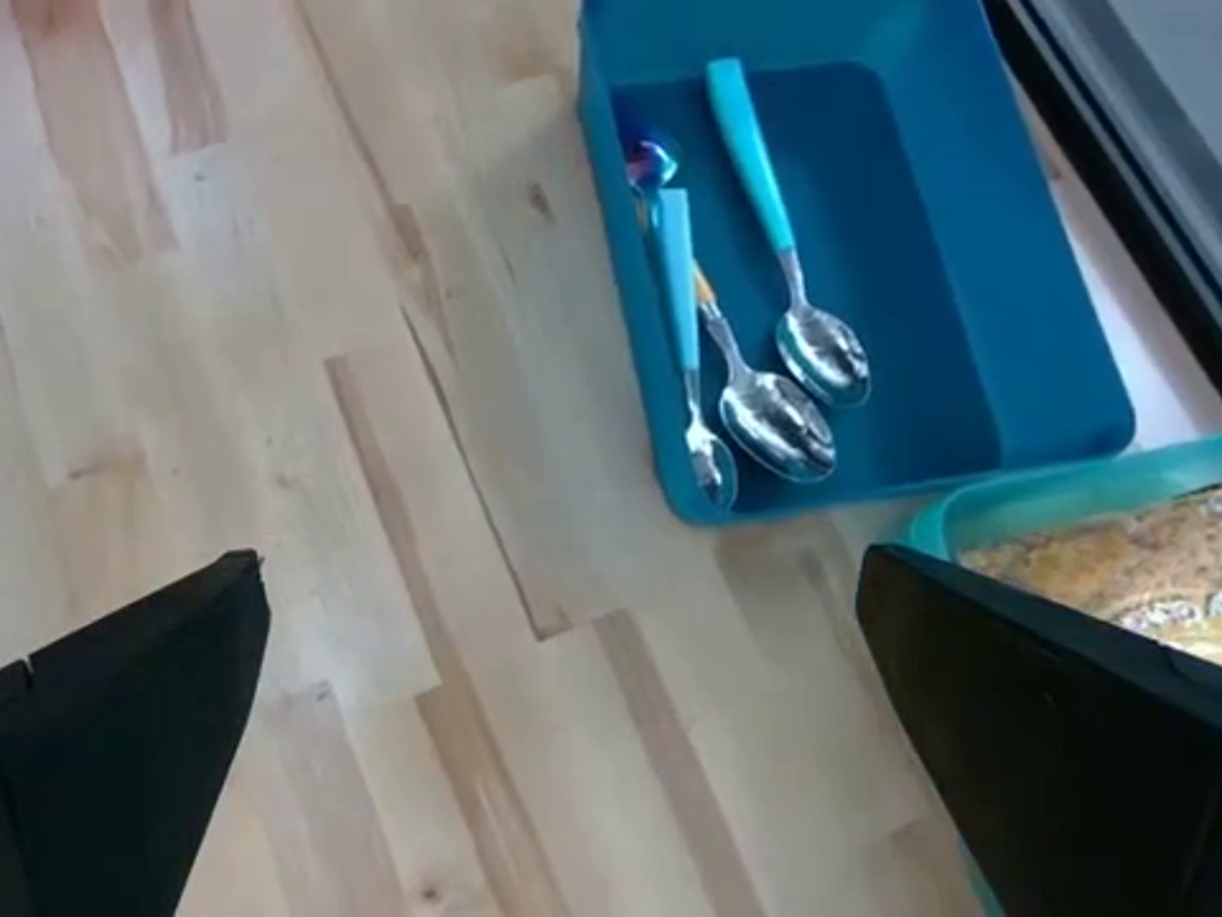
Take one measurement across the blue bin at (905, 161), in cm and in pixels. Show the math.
True size ≈ 18.8 cm
Edge pixels: (616, 276), (1045, 187)
Size in the image = √((1045 − 616)² + (276 − 187)²) = 438 px
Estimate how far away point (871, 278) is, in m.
0.411
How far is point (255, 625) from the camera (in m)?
0.101
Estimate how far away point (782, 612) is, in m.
0.367
